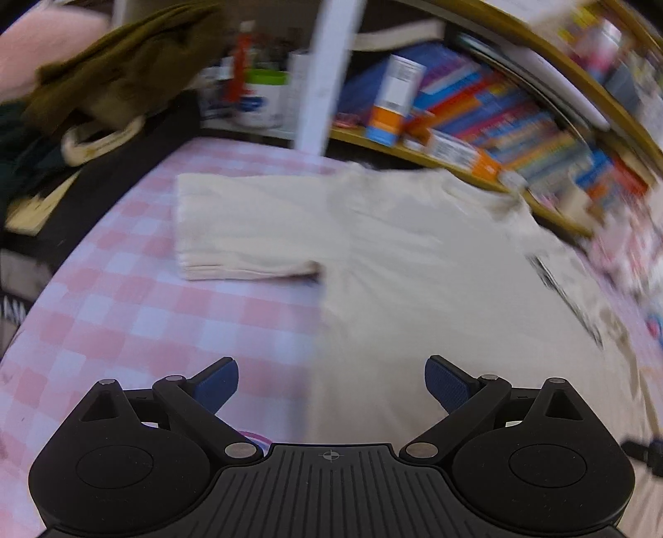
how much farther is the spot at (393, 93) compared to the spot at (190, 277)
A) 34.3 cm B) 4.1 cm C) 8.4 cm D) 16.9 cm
D
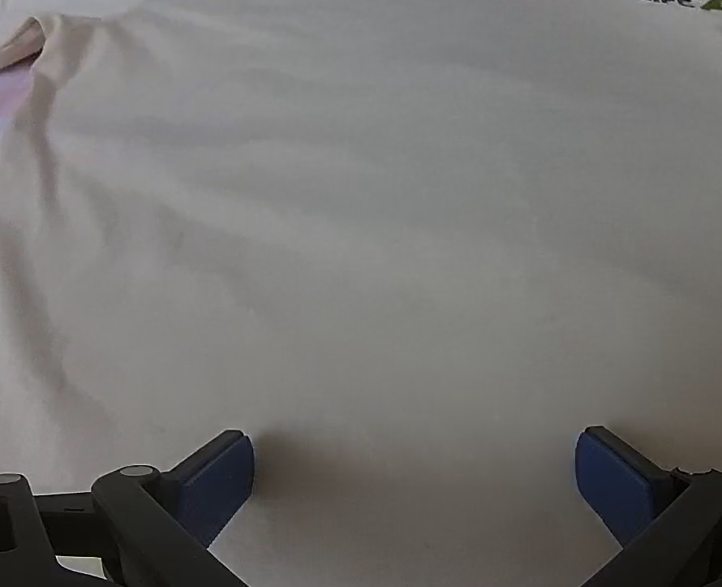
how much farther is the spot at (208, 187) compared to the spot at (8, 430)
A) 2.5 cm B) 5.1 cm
B
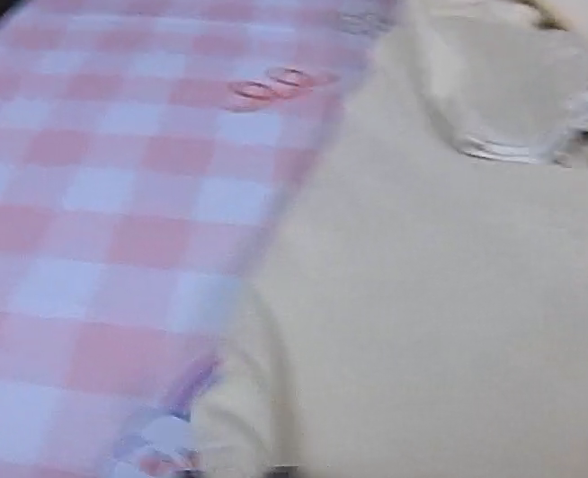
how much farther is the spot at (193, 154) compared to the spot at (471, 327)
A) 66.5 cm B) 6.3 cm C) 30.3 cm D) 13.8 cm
B
